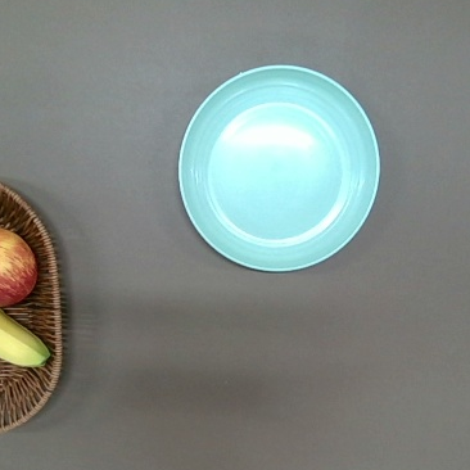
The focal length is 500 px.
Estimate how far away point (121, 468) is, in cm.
57.3
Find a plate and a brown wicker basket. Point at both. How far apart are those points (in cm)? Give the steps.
Plate: pixel (280, 165), depth ~ 50.4 cm
Brown wicker basket: pixel (5, 393), depth ~ 54.2 cm
Offset in the image plane ~ 38.0 cm
Depth offset = 54.2 - 50.4 = 3.8 cm
Total distance = sqrt(offset in the image plane**2 + depth offset**2) = sqrt(38.0**2 + 3.8**2) = 38.2 cm
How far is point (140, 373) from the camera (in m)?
0.551
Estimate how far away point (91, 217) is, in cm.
51.7
